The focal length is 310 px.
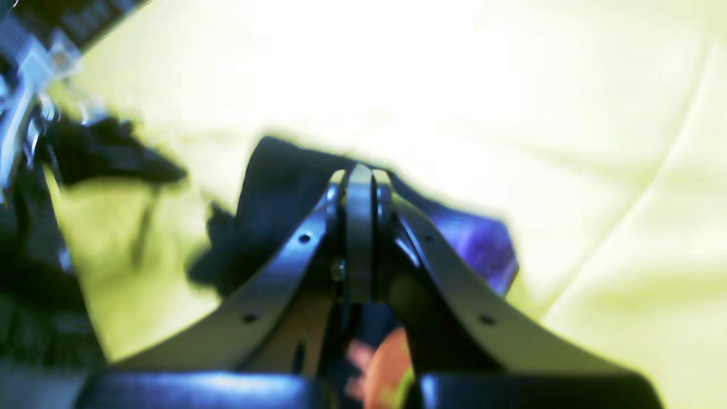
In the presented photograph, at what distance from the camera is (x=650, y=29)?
280mm

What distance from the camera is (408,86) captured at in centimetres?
31.6

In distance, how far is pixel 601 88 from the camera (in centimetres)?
26.5

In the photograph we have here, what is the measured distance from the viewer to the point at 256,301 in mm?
61

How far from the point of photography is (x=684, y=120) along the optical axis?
0.779ft

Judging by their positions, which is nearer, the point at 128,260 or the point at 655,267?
the point at 655,267

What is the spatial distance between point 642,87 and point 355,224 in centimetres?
30.5

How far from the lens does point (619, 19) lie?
11.50 inches

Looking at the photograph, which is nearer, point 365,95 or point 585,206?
point 585,206

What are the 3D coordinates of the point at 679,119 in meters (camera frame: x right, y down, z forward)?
(0.245, -0.067, 0.239)

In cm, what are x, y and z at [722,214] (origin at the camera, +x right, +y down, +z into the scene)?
(24.1, 0.6, 20.4)

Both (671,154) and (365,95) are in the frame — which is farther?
(365,95)

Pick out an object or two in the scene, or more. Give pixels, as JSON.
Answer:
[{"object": "black cloth", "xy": [272, 193]}]

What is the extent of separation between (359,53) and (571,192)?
259mm

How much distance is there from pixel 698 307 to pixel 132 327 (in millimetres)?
419

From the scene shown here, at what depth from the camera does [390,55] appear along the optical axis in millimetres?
341

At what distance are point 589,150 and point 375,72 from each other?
21.5 cm

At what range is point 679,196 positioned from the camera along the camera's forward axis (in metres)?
0.216
